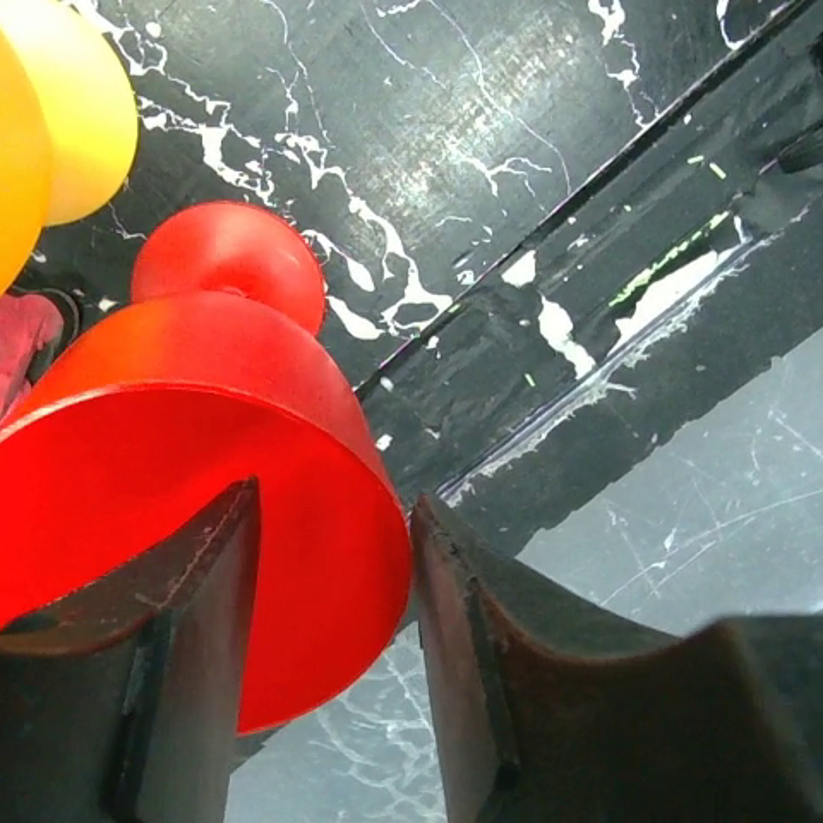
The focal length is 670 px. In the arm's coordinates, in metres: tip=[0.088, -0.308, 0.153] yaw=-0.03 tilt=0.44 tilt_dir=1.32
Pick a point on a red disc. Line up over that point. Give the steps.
Red disc: at (218, 247)
Spot straight below the gripper: (305, 329)
Error right in the image ≈ -0.031 m
Error up in the image ≈ 0.033 m
Image right, in the arm's axes = (cos(yaw), sin(yaw)) = (cos(-0.03), sin(-0.03)) = (1.000, -0.030)
Image up, in the arm's axes = (-sin(yaw), cos(yaw)) = (0.030, 1.000)
Move = error right * image right + error up * image up = -0.031 * (1.000, -0.030) + 0.033 * (0.030, 1.000) = (-0.030, 0.034) m
Goal = tip + move = (0.088, -0.308) + (-0.030, 0.034) = (0.058, -0.274) m
Distance to move = sqrt((-0.030)^2 + 0.034^2) = 0.045 m
Lined up already (within 0.02 m)? 0.045 >= 0.02, so no
